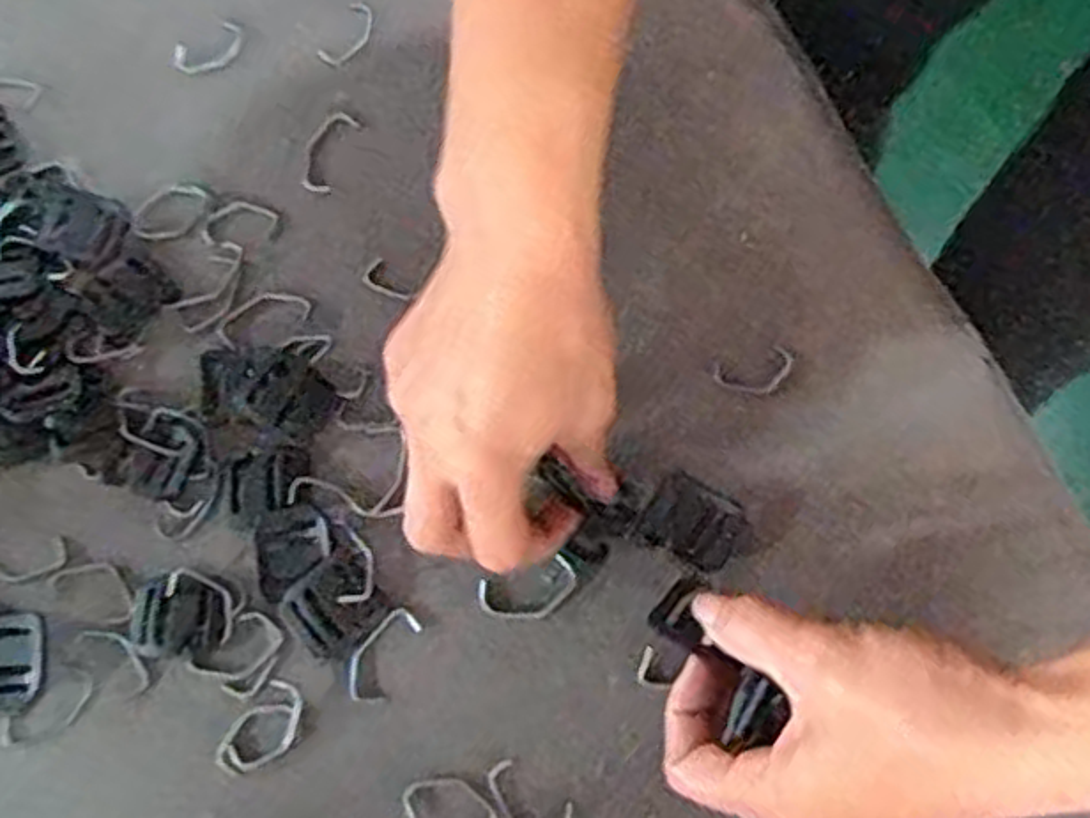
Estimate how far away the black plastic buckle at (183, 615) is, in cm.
40.2
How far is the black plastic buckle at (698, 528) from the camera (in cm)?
40.4
